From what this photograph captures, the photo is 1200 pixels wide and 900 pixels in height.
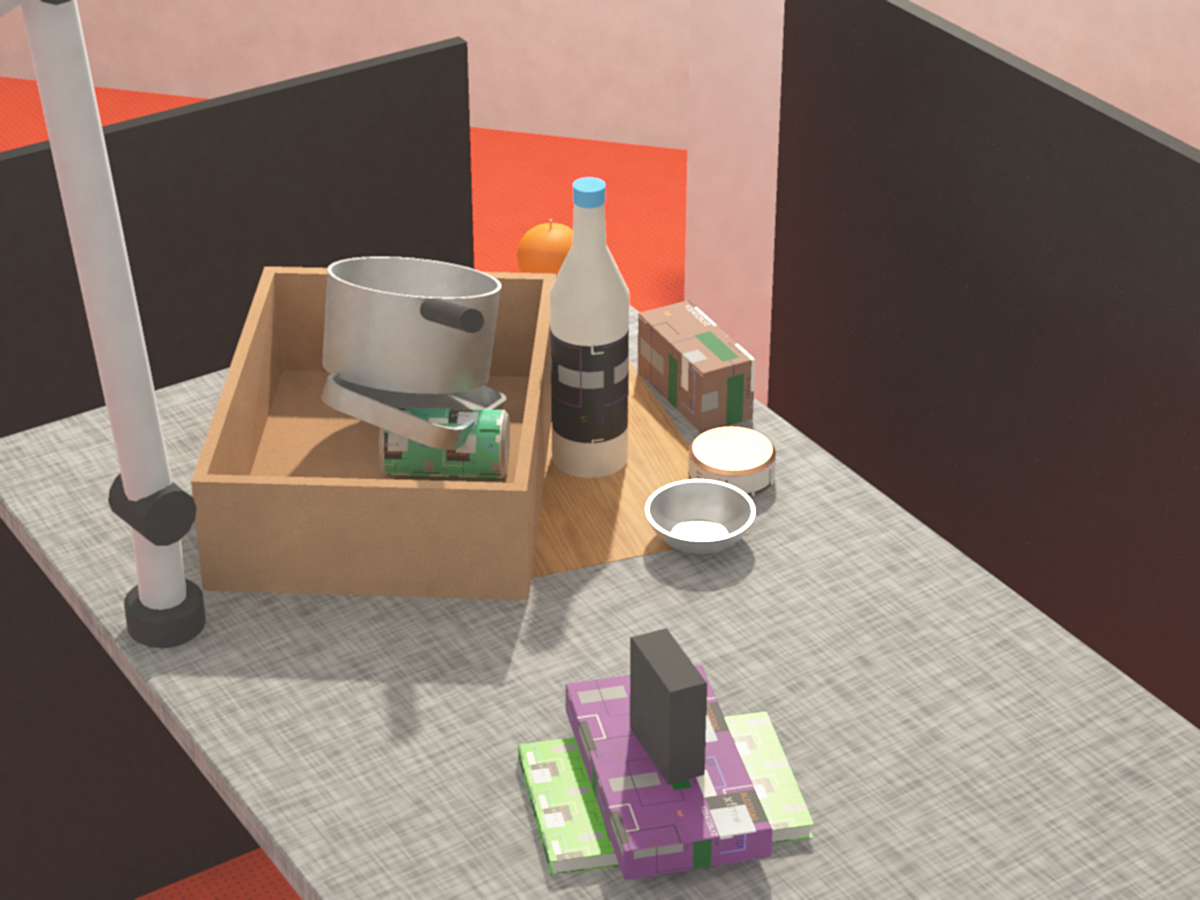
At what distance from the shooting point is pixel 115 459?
245.4 centimetres

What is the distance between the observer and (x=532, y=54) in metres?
5.052

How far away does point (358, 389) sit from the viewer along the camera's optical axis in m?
2.422

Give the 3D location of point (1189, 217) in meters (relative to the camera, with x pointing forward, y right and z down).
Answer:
(2.351, 0.561, -0.221)

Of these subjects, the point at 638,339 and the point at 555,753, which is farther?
the point at 638,339

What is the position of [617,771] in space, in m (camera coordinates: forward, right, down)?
(1.983, 0.014, 0.258)

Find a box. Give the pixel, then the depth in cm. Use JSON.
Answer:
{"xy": [696, 366], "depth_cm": 246.6}

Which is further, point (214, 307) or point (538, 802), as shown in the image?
point (214, 307)

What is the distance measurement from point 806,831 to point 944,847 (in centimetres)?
11.1

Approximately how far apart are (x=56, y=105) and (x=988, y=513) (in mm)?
1265

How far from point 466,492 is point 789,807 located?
0.420 metres

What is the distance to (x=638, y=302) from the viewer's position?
4.545 m

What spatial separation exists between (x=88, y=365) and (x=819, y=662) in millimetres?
1031

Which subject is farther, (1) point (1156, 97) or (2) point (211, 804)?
(1) point (1156, 97)

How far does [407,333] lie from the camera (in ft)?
7.699

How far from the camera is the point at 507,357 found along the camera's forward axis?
2.567 meters

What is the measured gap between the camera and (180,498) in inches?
83.80

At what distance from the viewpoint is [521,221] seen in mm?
4816
